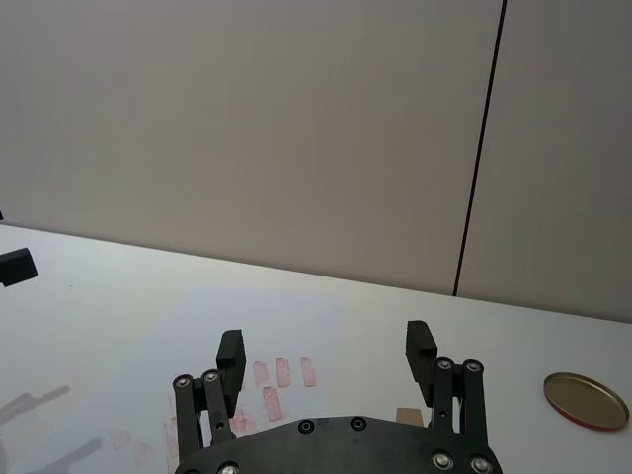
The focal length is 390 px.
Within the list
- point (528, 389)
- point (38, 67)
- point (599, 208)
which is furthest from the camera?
point (38, 67)

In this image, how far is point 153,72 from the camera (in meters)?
0.524

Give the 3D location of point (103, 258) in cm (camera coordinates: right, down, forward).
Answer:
(-32.9, 3.3, 60.3)

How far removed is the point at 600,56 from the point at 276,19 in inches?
13.43

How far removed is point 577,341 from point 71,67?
755mm

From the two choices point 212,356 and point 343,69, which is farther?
point 343,69

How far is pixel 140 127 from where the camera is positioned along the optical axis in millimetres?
565

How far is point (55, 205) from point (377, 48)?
1.971 ft

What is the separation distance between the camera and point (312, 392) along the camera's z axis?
0.370 metres

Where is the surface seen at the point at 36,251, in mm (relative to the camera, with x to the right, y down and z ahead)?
(-450, 23, 623)

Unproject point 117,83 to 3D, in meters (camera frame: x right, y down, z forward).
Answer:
(-0.280, -0.219, 0.548)

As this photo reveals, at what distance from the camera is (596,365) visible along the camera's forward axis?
1.320 ft

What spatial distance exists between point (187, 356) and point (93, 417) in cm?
9.8

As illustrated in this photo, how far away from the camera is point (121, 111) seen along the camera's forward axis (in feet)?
1.849

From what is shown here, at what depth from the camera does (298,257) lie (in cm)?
57.0

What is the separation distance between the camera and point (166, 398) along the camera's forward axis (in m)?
0.358

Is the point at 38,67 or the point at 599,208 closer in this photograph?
the point at 599,208

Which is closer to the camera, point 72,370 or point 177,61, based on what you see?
point 72,370

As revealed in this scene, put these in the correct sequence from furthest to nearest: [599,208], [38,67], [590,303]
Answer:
[38,67]
[590,303]
[599,208]

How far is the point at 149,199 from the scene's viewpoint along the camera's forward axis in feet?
2.008

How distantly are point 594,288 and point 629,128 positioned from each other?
0.615 ft

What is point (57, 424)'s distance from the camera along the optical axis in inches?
12.98

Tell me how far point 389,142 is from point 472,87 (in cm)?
10.7
